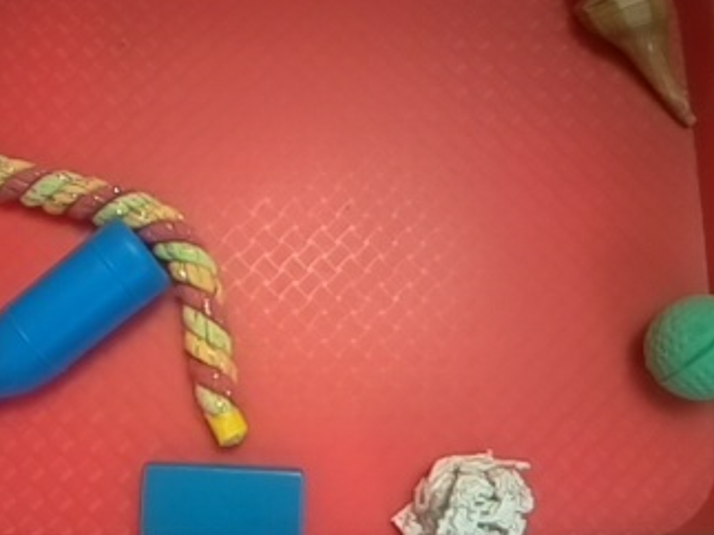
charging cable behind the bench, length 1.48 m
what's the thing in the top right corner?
A pointed brown seashell
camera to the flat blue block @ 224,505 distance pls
0.258 m
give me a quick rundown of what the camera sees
A red textured surface with a handful of objects around its edges and an empty middle. On the left are a multicoloured twisted rope-like piece and a blue cylinder, with a blue rectangular item and a crumpled paper ball along the bottom. A green ball is at the right edge and a seashell is in the top right corner.
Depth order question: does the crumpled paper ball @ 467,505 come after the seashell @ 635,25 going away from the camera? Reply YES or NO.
NO
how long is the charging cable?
1.48 m
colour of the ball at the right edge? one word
Green
